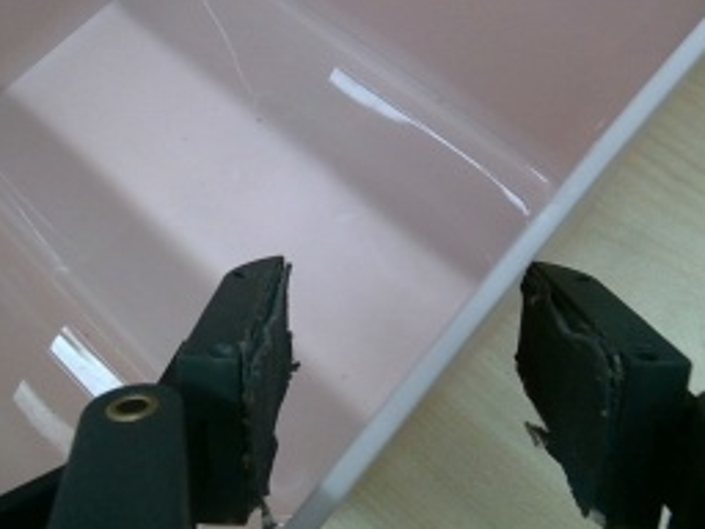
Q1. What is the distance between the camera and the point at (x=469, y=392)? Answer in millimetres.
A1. 189 mm.

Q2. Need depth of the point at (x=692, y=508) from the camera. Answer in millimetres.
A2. 65 mm.

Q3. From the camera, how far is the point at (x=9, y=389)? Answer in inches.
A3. 7.8 in.

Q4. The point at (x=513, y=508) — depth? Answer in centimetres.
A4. 17.6 cm.

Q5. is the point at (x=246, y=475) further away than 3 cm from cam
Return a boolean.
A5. True

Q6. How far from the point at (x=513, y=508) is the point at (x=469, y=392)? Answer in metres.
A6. 0.036 m.

